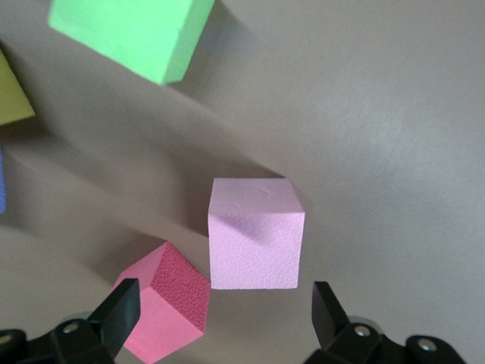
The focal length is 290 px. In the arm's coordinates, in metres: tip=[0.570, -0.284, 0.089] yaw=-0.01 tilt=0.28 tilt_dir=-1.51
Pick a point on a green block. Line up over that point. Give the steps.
Green block: at (129, 34)
Where the gripper would land: (228, 262)
Gap right in the image ≈ -0.045 m
Gap up in the image ≈ 0.136 m
Image right, in the arm's axes = (cos(yaw), sin(yaw)) = (cos(-0.01), sin(-0.01)) = (1.000, -0.010)
Image up, in the arm's axes = (-sin(yaw), cos(yaw)) = (0.010, 1.000)
Move = gap right × image right + gap up × image up = -0.045 × (1.000, -0.010) + 0.136 × (0.010, 1.000) = (-0.044, 0.136) m
Goal = tip + move = (0.570, -0.284) + (-0.044, 0.136) = (0.526, -0.148) m
Length of the move = √((-0.044)² + 0.136²) = 0.143 m
Already lined up (within 0.02 m)? 0.143 ≥ 0.02, so no
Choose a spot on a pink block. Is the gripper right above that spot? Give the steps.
Pink block: at (257, 234)
Where the gripper would land: (228, 262)
Gap right in the image ≈ 0.019 m
Gap up in the image ≈ 0.021 m
Image right, in the arm's axes = (cos(yaw), sin(yaw)) = (cos(-0.01), sin(-0.01)) = (1.000, -0.010)
Image up, in the arm's axes = (-sin(yaw), cos(yaw)) = (0.010, 1.000)
Move = gap right × image right + gap up × image up = 0.019 × (1.000, -0.010) + 0.021 × (0.010, 1.000) = (0.019, 0.021) m
Goal = tip + move = (0.570, -0.284) + (0.019, 0.021) = (0.589, -0.263) m
Length of the move = √(0.019² + 0.021²) = 0.028 m
Lined up (within 0.02 m)? 0.028 ≥ 0.02, so no
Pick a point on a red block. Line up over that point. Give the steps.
Red block: at (163, 311)
Where the gripper would land: (228, 262)
Gap right in the image ≈ -0.051 m
Gap up in the image ≈ -0.048 m
Image right, in the arm's axes = (cos(yaw), sin(yaw)) = (cos(-0.01), sin(-0.01)) = (1.000, -0.010)
Image up, in the arm's axes = (-sin(yaw), cos(yaw)) = (0.010, 1.000)
Move = gap right × image right + gap up × image up = -0.051 × (1.000, -0.010) + (-0.048) × (0.010, 1.000) = (-0.051, -0.047) m
Goal = tip + move = (0.570, -0.284) + (-0.051, -0.047) = (0.519, -0.331) m
Length of the move = √((-0.051)² + (-0.047)²) = 0.069 m
Already lined up (within 0.02 m)? 0.069 ≥ 0.02, so no
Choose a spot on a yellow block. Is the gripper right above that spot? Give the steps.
Yellow block: at (11, 95)
Where the gripper would land: (228, 262)
Gap right in the image ≈ -0.148 m
Gap up in the image ≈ 0.105 m
Image right, in the arm's axes = (cos(yaw), sin(yaw)) = (cos(-0.01), sin(-0.01)) = (1.000, -0.010)
Image up, in the arm's axes = (-sin(yaw), cos(yaw)) = (0.010, 1.000)
Move = gap right × image right + gap up × image up = -0.148 × (1.000, -0.010) + 0.105 × (0.010, 1.000) = (-0.147, 0.106) m
Goal = tip + move = (0.570, -0.284) + (-0.147, 0.106) = (0.423, -0.178) m
Length of the move = √((-0.147)² + 0.106²) = 0.181 m
Lined up (within 0.02 m)? 0.181 ≥ 0.02, so no
